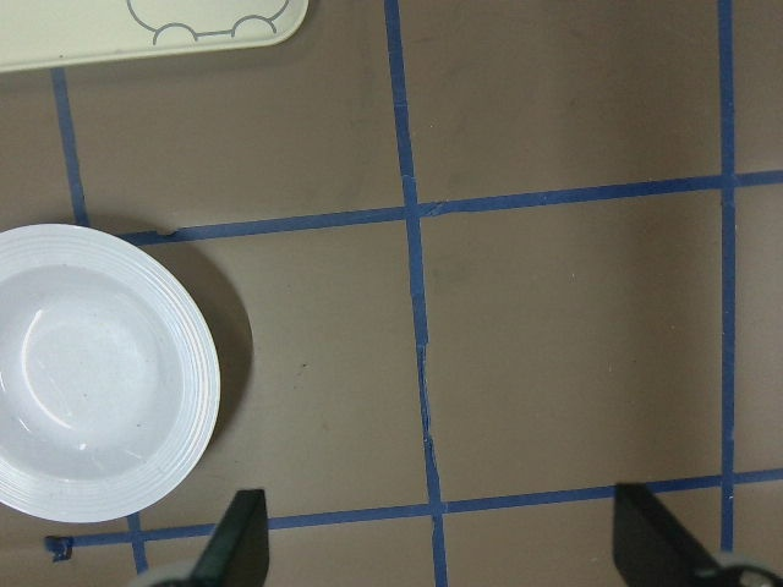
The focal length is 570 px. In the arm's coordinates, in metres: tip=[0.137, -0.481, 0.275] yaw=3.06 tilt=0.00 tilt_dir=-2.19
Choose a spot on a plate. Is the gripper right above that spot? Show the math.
Plate: at (110, 373)
Going straight down, the gripper lands at: (411, 335)
Error right in the image ≈ -0.231 m
Error up in the image ≈ -0.026 m
Image right, in the arm's axes = (cos(yaw), sin(yaw)) = (cos(3.06), sin(3.06)) = (-0.997, 0.082)
Image up, in the arm's axes = (-sin(yaw), cos(yaw)) = (-0.082, -0.997)
Move = error right × image right + error up × image up = -0.231 × (-0.997, 0.082) + (-0.026) × (-0.082, -0.997) = (0.232, 0.007) m
Target = tip + move = (0.137, -0.481) + (0.232, 0.007) = (0.369, -0.474) m
Distance to move = √(0.232² + 0.007²) = 0.232 m
Lined up (within 0.02 m)? 0.232 ≥ 0.02, so no
